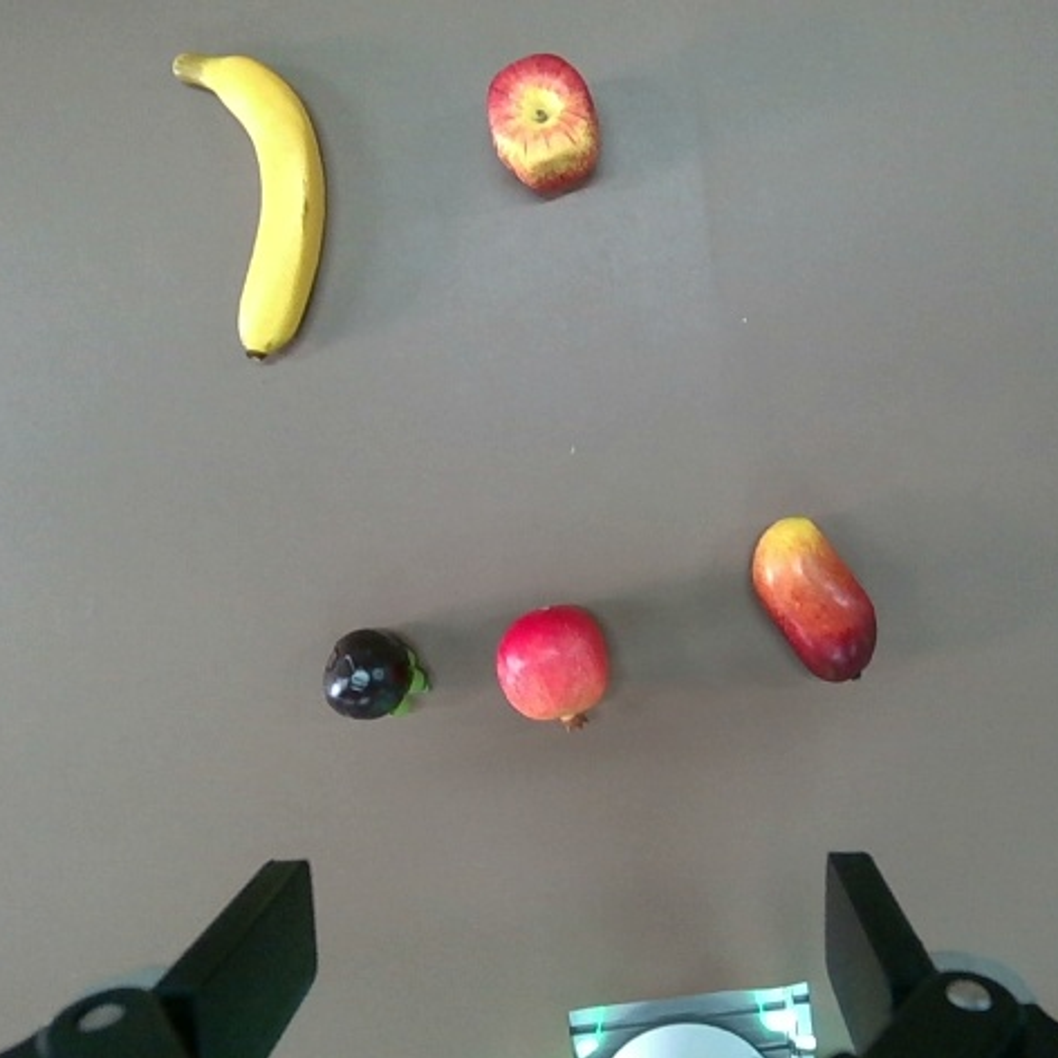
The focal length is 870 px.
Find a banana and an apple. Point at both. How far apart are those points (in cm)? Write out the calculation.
Banana: at (272, 113), depth ≈ 54.1 cm
Apple: at (541, 101), depth ≈ 51.4 cm
Offset across the image ≈ 17.2 cm
Depth offset = 54.1 − 51.4 = 2.7 cm
Straight-line distance = √(offset across the image² + depth offset²) = √(17.2² + 2.7²) = 17.4 cm
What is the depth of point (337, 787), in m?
0.660
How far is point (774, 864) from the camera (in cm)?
67.4
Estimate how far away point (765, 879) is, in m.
0.677
